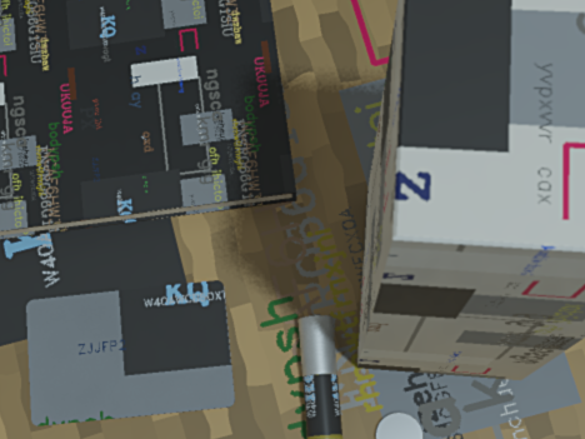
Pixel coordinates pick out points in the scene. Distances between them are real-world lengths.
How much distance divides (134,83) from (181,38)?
0.029m

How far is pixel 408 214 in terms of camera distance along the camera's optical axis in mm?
250

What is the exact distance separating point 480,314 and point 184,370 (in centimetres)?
17.2

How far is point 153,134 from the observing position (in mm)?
477

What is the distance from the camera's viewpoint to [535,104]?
256 mm

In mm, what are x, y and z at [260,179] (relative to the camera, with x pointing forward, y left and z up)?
(470, 14, 17)

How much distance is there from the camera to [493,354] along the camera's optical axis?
398 millimetres

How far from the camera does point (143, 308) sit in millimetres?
470

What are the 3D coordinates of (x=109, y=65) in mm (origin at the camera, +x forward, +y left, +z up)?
(486, 81, 68)

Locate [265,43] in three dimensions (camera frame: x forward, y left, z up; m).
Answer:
(0.487, 0.012, 0.077)

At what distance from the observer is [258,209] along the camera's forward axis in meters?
0.481

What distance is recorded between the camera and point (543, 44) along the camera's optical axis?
0.853 feet

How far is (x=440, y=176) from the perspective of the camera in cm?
25.2

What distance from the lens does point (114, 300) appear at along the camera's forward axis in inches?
18.53
